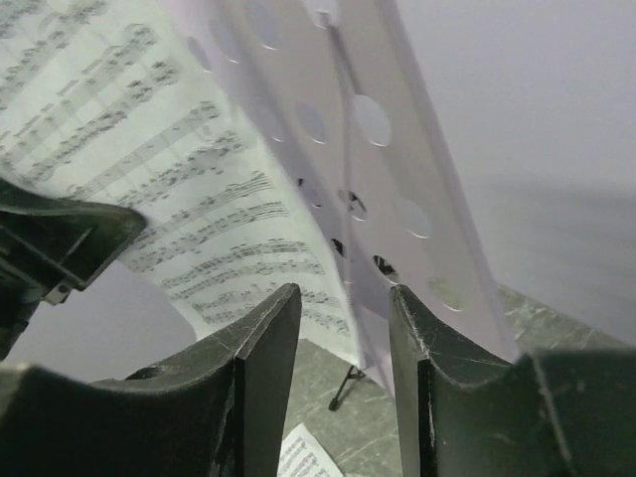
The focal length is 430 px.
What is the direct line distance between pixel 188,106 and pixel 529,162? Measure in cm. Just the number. 49.2
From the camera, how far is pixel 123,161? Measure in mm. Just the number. 252
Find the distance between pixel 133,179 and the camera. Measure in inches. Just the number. 10.2
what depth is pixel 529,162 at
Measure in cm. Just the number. 55.5
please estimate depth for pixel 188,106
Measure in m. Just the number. 0.208
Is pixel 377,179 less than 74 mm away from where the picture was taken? no
